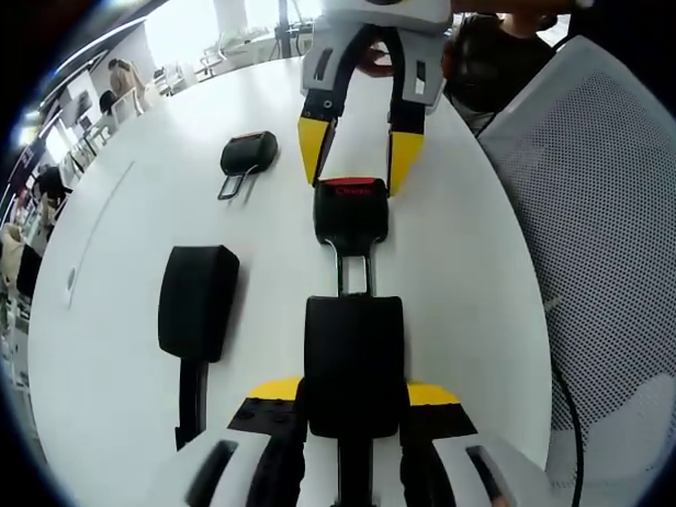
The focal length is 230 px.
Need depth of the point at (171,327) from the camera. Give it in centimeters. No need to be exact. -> 11 cm
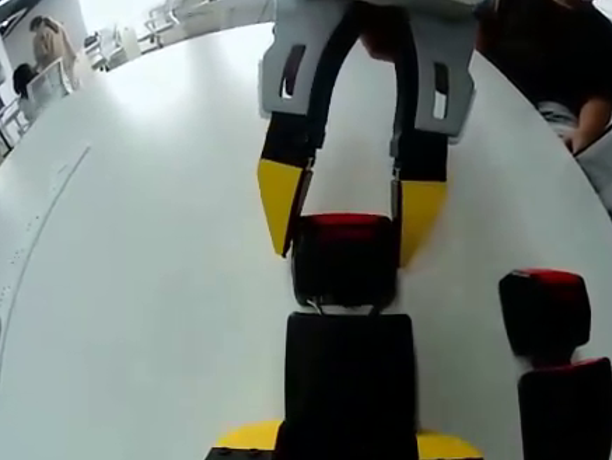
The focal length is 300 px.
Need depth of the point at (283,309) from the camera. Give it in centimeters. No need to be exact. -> 14 cm
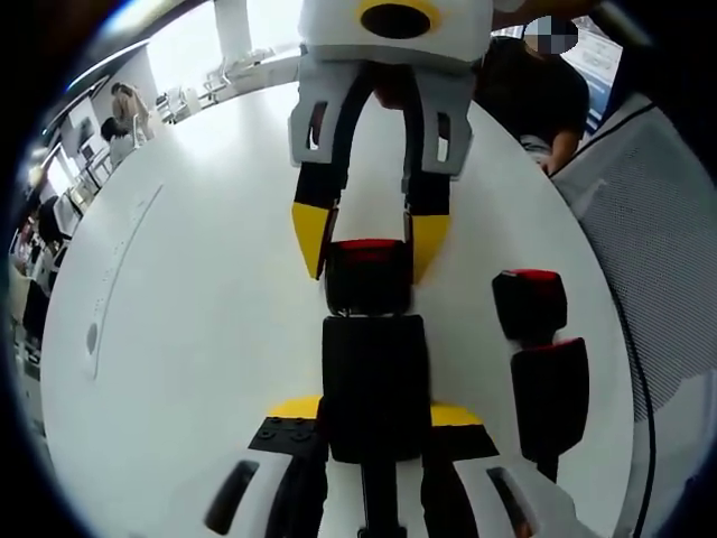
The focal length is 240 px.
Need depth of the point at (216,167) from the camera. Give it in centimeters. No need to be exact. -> 23 cm
